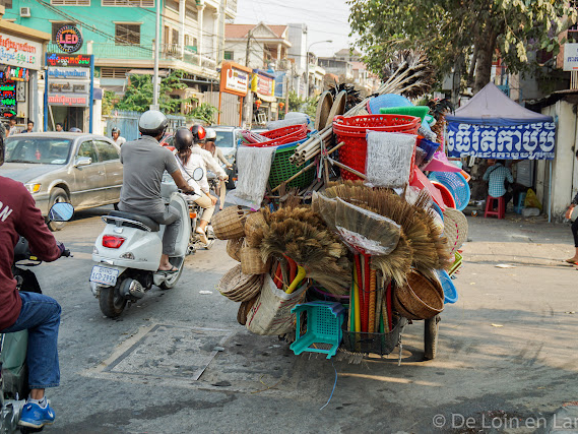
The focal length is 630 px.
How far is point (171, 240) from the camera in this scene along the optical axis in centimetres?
671

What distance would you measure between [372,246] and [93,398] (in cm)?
213

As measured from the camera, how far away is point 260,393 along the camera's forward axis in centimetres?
441

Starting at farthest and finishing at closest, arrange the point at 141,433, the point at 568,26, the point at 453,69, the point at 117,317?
the point at 453,69
the point at 568,26
the point at 117,317
the point at 141,433

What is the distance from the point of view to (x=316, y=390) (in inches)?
177

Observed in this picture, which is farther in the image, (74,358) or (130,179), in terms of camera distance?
(130,179)

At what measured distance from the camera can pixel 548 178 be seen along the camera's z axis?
1610 cm

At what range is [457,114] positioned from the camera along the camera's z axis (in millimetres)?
14929

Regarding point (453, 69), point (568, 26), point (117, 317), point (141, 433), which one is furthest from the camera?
point (453, 69)

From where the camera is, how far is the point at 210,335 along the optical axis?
5.64 m

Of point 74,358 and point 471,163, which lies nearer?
point 74,358

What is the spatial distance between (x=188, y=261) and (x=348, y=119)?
16.3 feet

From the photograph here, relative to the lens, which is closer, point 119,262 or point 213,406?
point 213,406

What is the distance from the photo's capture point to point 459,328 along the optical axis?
6106mm

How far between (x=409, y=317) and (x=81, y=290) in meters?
4.24

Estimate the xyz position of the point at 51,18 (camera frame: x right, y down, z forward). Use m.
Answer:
(-15.40, -12.84, 40.34)

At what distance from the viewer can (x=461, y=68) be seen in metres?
18.0

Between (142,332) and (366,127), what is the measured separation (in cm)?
280

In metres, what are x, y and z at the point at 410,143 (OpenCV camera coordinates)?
(0.83, -0.50, 4.26)

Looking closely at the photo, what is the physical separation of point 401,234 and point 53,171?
877 centimetres

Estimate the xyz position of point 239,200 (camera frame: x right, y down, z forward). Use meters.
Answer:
(-0.39, -0.13, 4.92)

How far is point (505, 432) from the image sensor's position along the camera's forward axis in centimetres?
384

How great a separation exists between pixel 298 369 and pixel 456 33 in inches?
539
